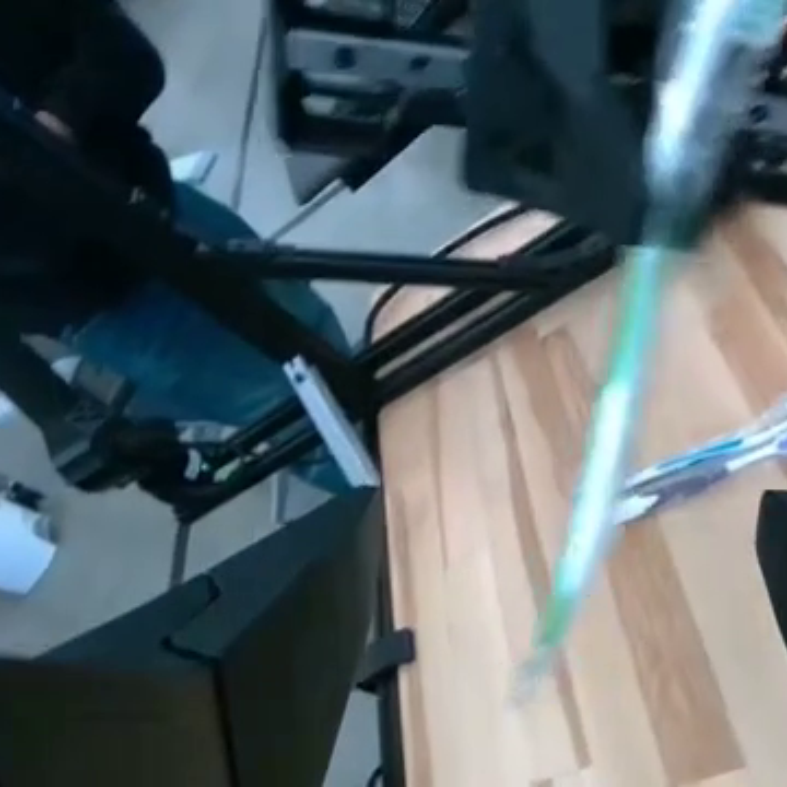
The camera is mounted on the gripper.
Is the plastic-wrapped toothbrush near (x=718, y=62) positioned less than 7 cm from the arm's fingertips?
no
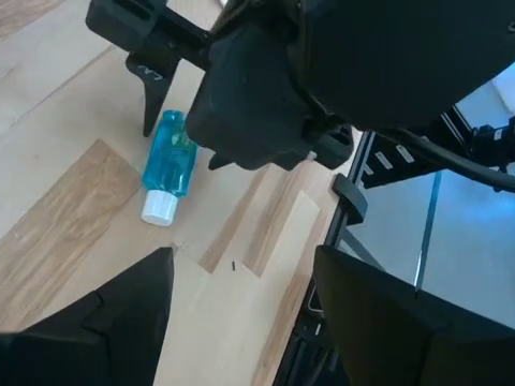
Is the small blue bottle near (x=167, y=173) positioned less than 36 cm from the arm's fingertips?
yes
